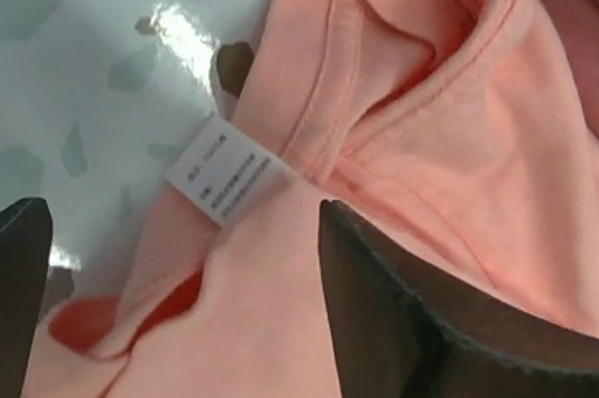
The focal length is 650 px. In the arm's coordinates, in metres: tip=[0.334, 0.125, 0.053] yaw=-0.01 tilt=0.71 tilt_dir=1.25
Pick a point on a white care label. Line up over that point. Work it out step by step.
White care label: at (224, 170)
Where the gripper would land: (149, 163)
Error right in the image ≈ 0.020 m
Error up in the image ≈ 0.000 m
Image right, in the arm's axes = (cos(yaw), sin(yaw)) = (cos(-0.01), sin(-0.01)) = (1.000, -0.010)
Image up, in the arm's axes = (-sin(yaw), cos(yaw)) = (0.010, 1.000)
Move = error right × image right + error up × image up = 0.020 × (1.000, -0.010) + 0.000 × (0.010, 1.000) = (0.020, 0.000) m
Goal = tip + move = (0.334, 0.125) + (0.020, 0.000) = (0.354, 0.125) m
Distance to move = √(0.020² + 0.000²) = 0.02000 m
Lined up before moving (within 0.02 m)? 0.02000 ≥ 0.02, so no
